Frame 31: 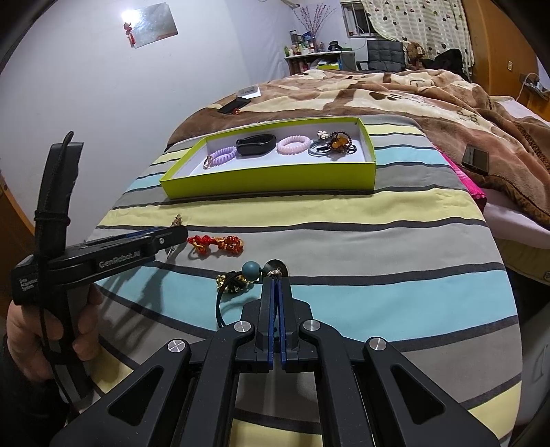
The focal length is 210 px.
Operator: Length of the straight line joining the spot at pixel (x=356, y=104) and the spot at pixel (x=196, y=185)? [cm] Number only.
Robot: 66.8
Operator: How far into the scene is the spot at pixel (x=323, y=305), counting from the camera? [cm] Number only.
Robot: 13.4
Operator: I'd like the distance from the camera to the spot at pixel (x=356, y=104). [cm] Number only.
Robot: 61.6
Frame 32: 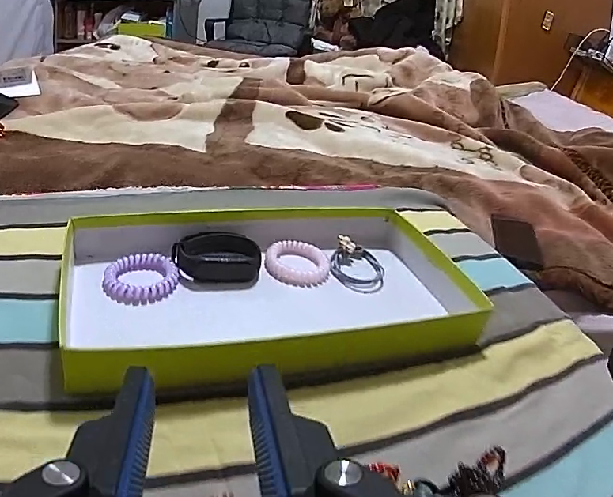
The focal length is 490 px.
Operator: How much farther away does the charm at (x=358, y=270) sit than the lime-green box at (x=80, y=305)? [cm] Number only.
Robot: 10.1
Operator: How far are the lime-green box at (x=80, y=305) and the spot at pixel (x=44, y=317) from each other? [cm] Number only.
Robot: 2.6
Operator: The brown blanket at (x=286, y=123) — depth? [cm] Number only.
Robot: 93.4
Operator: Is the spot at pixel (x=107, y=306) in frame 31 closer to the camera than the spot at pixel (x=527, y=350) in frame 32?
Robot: yes
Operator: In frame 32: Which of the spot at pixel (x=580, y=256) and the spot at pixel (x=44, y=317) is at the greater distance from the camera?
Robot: spot at pixel (x=580, y=256)
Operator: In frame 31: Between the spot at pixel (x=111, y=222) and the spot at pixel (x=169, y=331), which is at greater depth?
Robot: spot at pixel (x=111, y=222)
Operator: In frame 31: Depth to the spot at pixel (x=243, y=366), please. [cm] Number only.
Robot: 6.5
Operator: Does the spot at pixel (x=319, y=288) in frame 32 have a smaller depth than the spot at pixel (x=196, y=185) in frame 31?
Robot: no
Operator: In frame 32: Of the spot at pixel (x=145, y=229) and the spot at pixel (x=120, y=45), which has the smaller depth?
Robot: spot at pixel (x=145, y=229)
